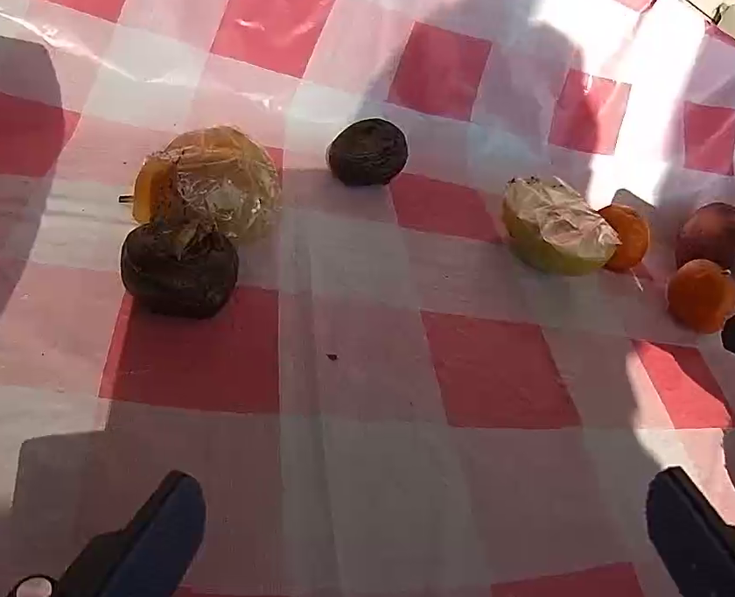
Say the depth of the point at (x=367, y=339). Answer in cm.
~19.4 cm.
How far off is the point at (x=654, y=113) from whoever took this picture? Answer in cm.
~32.9 cm.
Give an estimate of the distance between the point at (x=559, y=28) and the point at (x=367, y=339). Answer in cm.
~24.3 cm.
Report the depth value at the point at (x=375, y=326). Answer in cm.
~19.9 cm.
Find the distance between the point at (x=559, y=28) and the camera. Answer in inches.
~11.6 in.
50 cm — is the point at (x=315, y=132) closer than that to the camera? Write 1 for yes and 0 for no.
1
